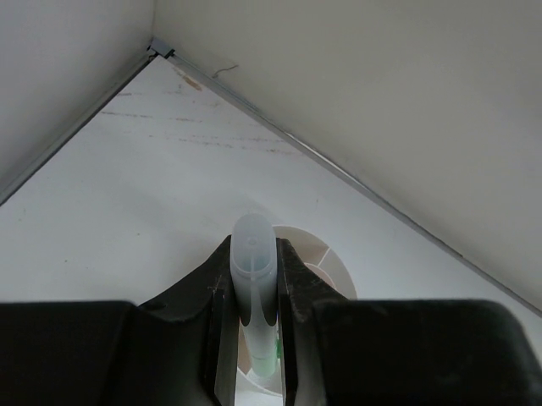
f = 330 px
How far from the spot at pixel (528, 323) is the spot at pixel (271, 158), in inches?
approx. 22.0 inches
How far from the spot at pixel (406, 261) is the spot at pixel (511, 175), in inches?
approx. 7.3 inches
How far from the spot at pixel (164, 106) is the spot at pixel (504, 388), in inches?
approx. 17.8 inches
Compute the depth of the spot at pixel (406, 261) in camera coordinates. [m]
approx. 0.513 meters
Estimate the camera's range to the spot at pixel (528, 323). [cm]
approx. 59.6 centimeters
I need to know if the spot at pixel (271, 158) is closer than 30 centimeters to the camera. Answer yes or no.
no
